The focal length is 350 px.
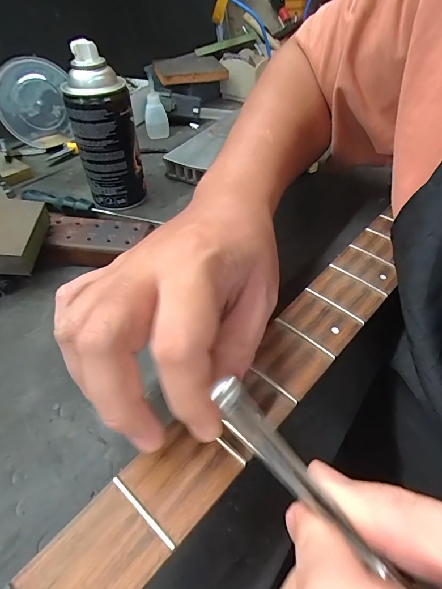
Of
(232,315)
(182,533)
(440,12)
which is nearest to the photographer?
(182,533)

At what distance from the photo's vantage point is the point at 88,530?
0.475 feet

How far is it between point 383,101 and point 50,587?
1.164 feet

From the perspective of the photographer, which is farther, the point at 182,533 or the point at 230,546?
the point at 230,546

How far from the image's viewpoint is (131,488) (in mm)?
157

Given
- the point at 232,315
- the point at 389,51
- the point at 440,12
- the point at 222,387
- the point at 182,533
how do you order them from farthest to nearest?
the point at 389,51 → the point at 440,12 → the point at 232,315 → the point at 182,533 → the point at 222,387

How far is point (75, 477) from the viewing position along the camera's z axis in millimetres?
209

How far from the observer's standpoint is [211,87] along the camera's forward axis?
0.637 m

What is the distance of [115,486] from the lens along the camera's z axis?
0.157 m

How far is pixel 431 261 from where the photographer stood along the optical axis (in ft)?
0.628

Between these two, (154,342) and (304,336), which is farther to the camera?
(304,336)

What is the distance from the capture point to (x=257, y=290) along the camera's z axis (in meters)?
0.187

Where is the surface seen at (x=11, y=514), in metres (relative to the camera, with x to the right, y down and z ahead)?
(-0.117, 0.123, 0.196)

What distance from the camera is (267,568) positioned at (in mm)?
180

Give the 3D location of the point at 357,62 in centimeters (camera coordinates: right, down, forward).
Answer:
(10.5, -18.0, 27.2)

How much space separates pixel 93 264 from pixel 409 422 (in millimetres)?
299

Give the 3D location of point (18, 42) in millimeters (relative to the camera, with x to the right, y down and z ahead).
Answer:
(-325, -406, 566)

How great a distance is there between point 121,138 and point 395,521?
1.226 ft

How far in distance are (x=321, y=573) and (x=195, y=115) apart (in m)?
0.611

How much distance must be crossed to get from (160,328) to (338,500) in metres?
0.092

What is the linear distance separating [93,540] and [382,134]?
0.342m

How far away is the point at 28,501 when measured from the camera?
20.1 cm

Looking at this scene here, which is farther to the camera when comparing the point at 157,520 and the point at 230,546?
the point at 230,546
